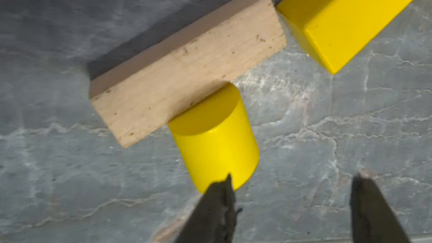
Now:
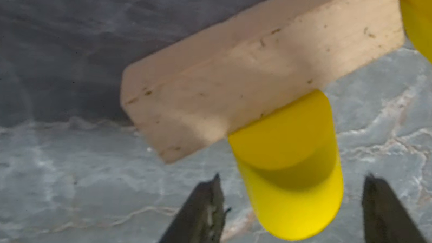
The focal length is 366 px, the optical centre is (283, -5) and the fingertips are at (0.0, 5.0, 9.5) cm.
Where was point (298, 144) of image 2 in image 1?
[219, 127]
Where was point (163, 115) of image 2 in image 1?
[119, 107]
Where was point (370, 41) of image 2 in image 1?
[262, 44]
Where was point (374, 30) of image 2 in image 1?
[264, 36]
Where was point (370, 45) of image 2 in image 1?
[263, 47]
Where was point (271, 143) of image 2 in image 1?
[199, 127]
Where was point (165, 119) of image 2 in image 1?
[121, 111]
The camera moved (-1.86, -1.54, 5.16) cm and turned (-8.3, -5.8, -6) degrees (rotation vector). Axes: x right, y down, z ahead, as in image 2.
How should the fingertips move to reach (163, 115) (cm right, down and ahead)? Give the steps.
In image 1: (119, 107)
Lens distortion: small
Corrected for the turn = (119, 107) rotated by (8.3, 5.8, 6) degrees = (158, 33)
Shift in y = 33 - 115 = -82 px
Pixels from centre = 33 - (-5) = 38 px
Depth = (focal length * move down - pixels from centre * move ahead) / shift = (366 * (-1.54) - 38 * 5.16) / (-82) = (-563.64 - 196.08) / (-82) = -759.72 / (-82) = 9.3 cm
Right of the camera = (x - centre x) * depth / focal length = (163 - 283) * 9.3 / 366 = -3.0 cm
Down from the camera = (y - centre y) * depth / focal length = (115 - (-5)) * 9.3 / 366 = 3.0 cm
Offset = (right, down, depth) - fingertips = (-3.0, 3.0, 9.3) - (0.0, 5.0, 9.5) = (-3.0, -2.0, -0.2) cm
Would the fingertips close on that exact spot? no
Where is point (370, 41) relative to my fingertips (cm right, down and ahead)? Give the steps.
In image 1: (262, 44)
Lens distortion: small
Corrected for the turn = (262, 44) rotated by (8.3, 5.8, 6) degrees = (297, -10)
Shift in x = 297 - 370 = -73 px
Pixels from centre = 297 - 283 = 14 px
Depth = (focal length * move right - pixels from centre * move ahead) / shift = (366 * (-1.86) - 14 * 5.16) / (-73) = (-680.76 - 72.24) / (-73) = -753 / (-73) = 10.3 cm
Right of the camera = (x - centre x) * depth / focal length = (370 - 283) * 10.3 / 366 = 2.4 cm
Down from the camera = (y - centre y) * depth / focal length = (41 - (-5)) * 10.3 / 366 = 1.3 cm
Offset = (right, down, depth) - fingertips = (2.4, 1.3, 10.3) - (0.0, 5.0, 9.5) = (2.4, -3.7, 0.8) cm
Would the fingertips close on that exact spot? no
